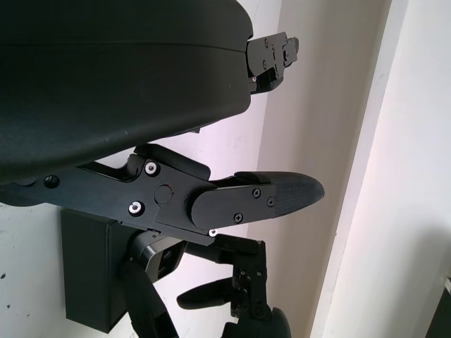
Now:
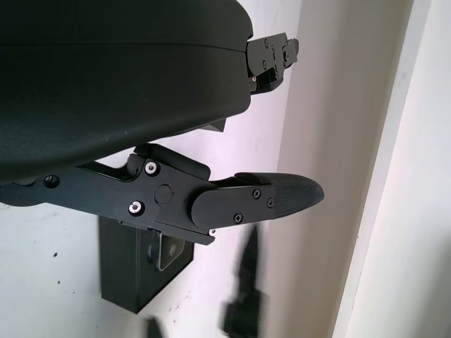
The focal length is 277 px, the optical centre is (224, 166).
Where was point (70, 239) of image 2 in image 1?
[23, 256]
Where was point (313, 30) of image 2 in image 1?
[294, 26]
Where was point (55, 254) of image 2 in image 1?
[3, 275]
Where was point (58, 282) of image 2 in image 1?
[8, 306]
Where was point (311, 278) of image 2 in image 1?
[290, 276]
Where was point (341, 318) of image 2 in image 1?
[319, 315]
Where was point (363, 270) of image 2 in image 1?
[341, 266]
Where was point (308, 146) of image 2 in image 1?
[288, 143]
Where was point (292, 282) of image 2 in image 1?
[271, 280]
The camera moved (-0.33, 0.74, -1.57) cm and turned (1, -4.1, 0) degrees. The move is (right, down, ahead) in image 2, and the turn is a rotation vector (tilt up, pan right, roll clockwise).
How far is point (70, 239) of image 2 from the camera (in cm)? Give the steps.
Match in image 1: (23, 256)
Lens distortion: small
Without the rotation = (23, 256) rotated by (-1, 4.1, 0) degrees = (51, 257)
Disparity in x = 51 - 70 = -19 px
Pixels from centre = 51 - 224 = -173 px
Depth = (focal length * move right - pixels from centre * move ahead) / disparity = (277 * (-0.33) - (-173) * (-1.57)) / (-19) = (-91.41 - 271.61) / (-19) = -363.02 / (-19) = 19.1 cm
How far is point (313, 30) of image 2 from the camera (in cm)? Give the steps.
Match in image 1: (294, 26)
Lens distortion: small
Without the rotation = (294, 26) rotated by (-1, 4.1, 0) degrees = (315, 29)
Disparity in x = 315 - 313 = 2 px, too small to triangulate
Depth ~ 64.1 cm
